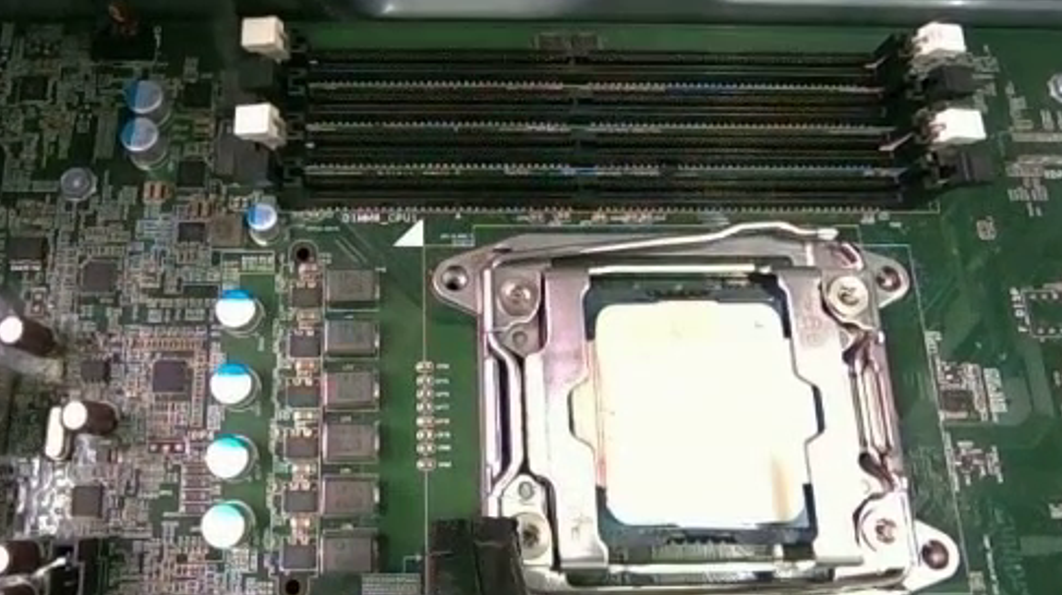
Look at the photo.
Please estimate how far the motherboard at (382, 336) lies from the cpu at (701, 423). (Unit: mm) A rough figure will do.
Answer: Around 67 mm.
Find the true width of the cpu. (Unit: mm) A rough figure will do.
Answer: Around 44 mm.
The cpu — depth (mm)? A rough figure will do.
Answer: Around 171 mm.
